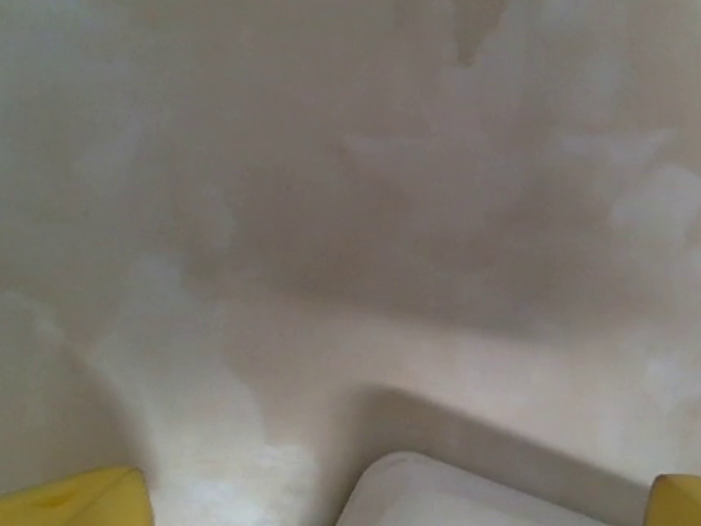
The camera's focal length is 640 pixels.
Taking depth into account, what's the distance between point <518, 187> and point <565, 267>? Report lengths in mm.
About 17 mm.
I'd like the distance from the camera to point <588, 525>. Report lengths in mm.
About 112 mm.
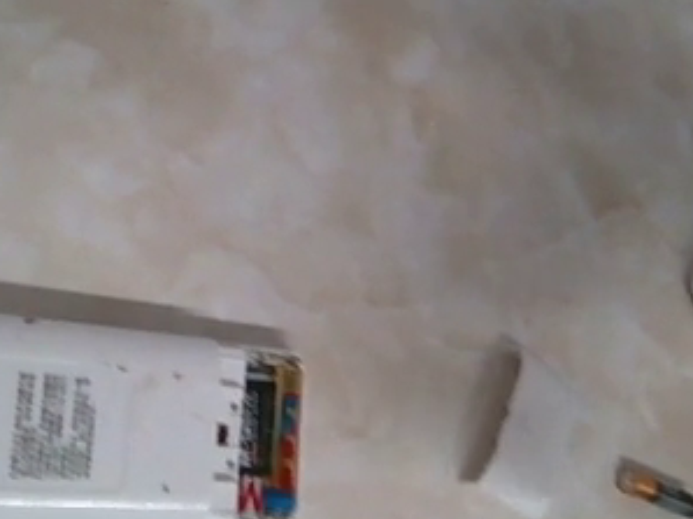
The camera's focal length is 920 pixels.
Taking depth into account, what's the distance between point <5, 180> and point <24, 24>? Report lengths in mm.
About 46 mm.
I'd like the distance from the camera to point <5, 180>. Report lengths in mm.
About 243 mm.
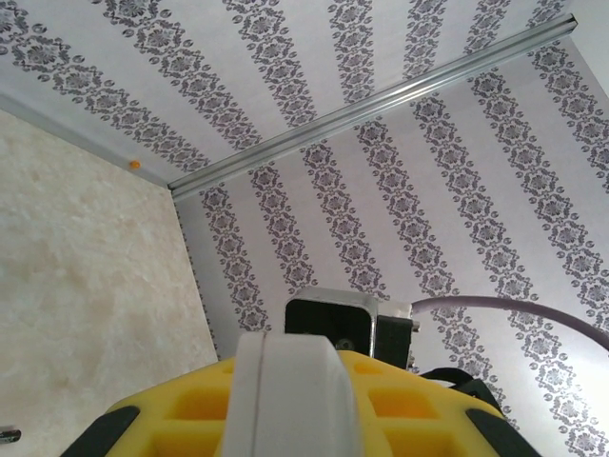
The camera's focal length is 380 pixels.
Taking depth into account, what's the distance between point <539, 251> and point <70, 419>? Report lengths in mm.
About 820 mm.
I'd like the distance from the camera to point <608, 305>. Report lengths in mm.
About 704 mm.
